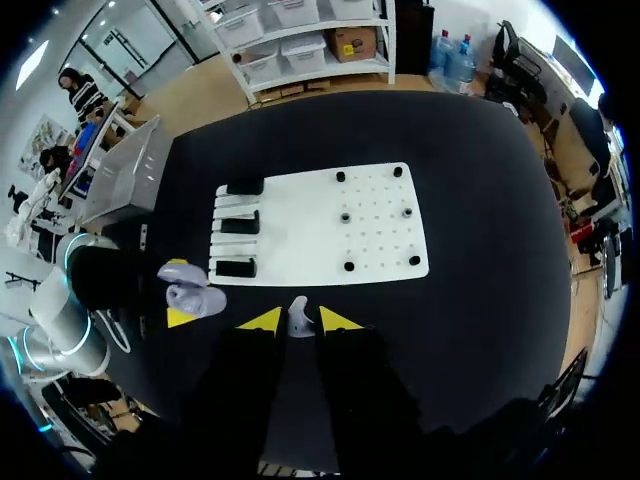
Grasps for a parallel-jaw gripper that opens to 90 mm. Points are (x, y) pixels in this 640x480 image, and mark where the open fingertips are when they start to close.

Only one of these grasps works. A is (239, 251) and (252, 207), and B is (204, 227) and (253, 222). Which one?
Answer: A

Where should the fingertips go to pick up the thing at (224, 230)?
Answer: [[245, 243], [246, 214]]

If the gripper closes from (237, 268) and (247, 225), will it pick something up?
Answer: No

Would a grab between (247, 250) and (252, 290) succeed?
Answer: Yes

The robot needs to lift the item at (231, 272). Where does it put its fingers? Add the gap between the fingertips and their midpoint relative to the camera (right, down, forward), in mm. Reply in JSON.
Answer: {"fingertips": [[240, 254], [240, 286]], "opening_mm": 43, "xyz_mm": [-89, 49, 269]}

